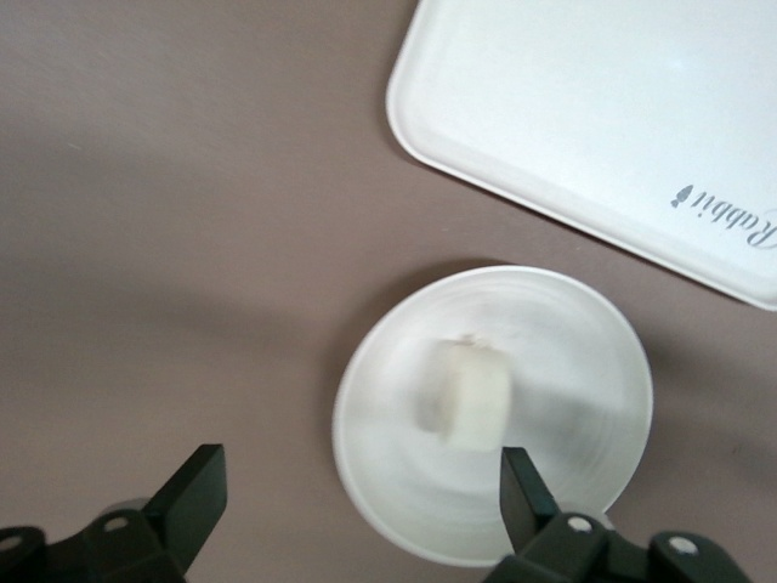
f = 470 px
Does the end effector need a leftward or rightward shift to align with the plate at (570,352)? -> right
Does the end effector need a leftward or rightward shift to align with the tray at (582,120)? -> right
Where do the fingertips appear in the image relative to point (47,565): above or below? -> above
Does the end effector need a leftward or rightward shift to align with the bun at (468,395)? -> right
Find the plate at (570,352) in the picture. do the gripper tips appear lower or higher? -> lower
